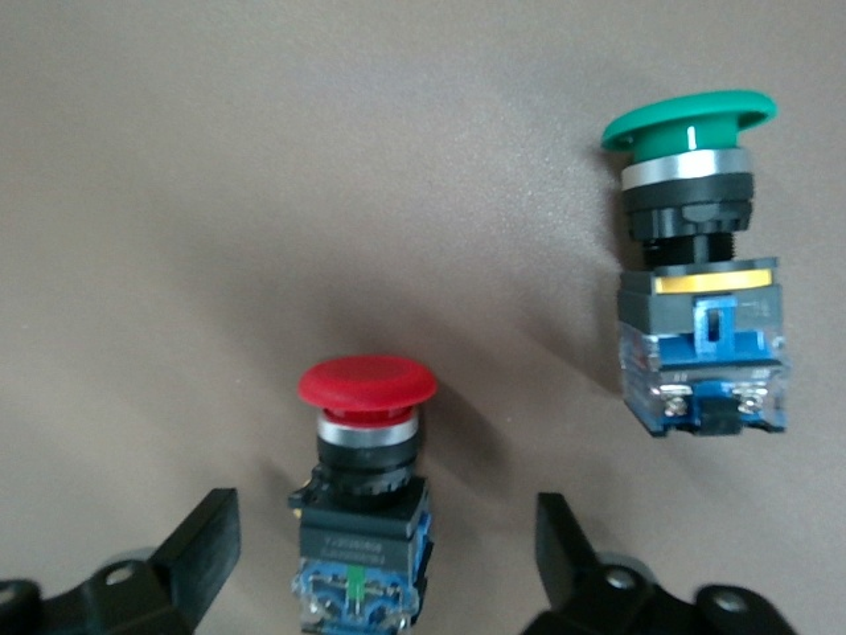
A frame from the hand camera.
left or right to line up w/ the green button near (x=706, y=119)?
The green button near (x=706, y=119)? right.

What two moves in the plane perpendicular to the gripper's axis would put the TCP in line with the red button near (x=368, y=390)? [cm]
Shift it 0.5 cm left and 4.4 cm up.

Need depth of the green button near (x=706, y=119) from the camera. [cm]
That's 11.5 cm.

